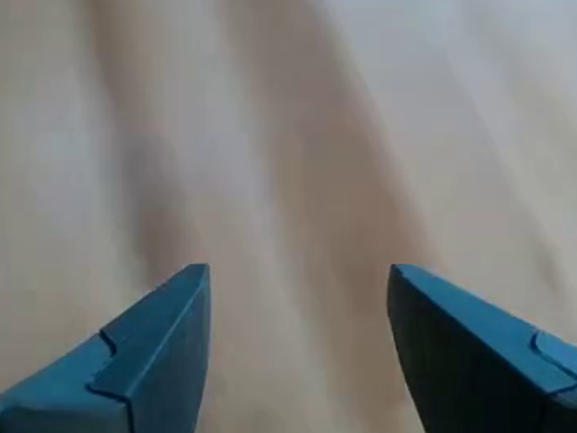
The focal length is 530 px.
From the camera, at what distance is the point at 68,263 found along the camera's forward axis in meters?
0.142

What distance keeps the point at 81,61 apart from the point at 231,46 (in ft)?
0.166

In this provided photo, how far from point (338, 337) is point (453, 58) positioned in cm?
11.8

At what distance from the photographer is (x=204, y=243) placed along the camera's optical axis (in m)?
0.153

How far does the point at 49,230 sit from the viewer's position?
14.3 centimetres

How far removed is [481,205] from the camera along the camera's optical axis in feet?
0.599

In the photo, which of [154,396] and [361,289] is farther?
[361,289]

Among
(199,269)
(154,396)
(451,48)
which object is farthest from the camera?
(451,48)

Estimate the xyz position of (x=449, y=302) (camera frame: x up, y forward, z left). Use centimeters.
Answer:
(-1.4, 8.6, -2.5)

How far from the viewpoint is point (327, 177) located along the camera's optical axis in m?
0.171

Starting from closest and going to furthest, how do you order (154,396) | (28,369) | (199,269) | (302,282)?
(154,396) → (199,269) → (28,369) → (302,282)

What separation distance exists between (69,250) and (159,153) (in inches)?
1.54

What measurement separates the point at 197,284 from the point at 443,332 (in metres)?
0.041

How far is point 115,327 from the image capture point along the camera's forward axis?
0.246 ft

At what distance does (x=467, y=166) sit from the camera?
0.187 m

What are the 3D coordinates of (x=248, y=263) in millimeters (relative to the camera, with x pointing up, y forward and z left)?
(-13, 155, 12)

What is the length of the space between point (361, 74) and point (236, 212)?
7.2cm

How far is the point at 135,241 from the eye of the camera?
148 mm

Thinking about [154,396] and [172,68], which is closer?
[154,396]

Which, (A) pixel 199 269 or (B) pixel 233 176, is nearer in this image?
(A) pixel 199 269

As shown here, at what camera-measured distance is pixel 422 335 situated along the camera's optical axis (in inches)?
3.57

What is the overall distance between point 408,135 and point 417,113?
0.40 inches

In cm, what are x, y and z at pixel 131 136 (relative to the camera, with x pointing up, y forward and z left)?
(2.4, 15.9, 4.8)
